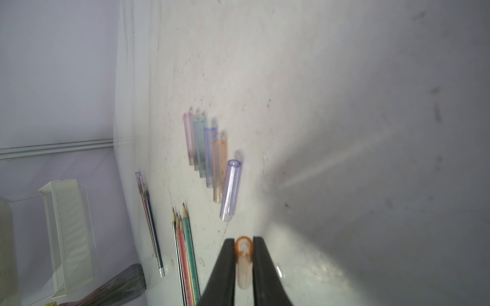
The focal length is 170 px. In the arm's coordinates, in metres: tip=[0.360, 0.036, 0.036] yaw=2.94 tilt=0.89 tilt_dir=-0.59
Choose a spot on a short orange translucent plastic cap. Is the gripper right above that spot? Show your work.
Short orange translucent plastic cap: pixel (243, 248)
Spot straight below the gripper: (270, 229)
Error right in the picture: about 0.007 m (as if seen from straight overhead; perspective puts the point's pixel left of the landing spot)
Error up in the picture: about 0.006 m (as if seen from straight overhead; perspective puts the point's pixel below the landing spot)
Picture right, in the arm's axes = (cos(yaw), sin(yaw)) = (cos(2.94), sin(2.94)) = (-0.980, 0.200)
Picture up, in the arm's axes = (-sin(yaw), cos(yaw)) = (-0.200, -0.980)
Move = error right * picture right + error up * picture up = 0.007 * (-0.980, 0.200) + 0.006 * (-0.200, -0.980) = (-0.008, -0.004) m
New position = tip + move = (0.360, 0.036) + (-0.008, -0.004) = (0.352, 0.032) m
Length of the move = sqrt((-0.008)^2 + (-0.004)^2) = 0.009 m
Lined up (within 0.02 m)? 0.009 < 0.02, so yes
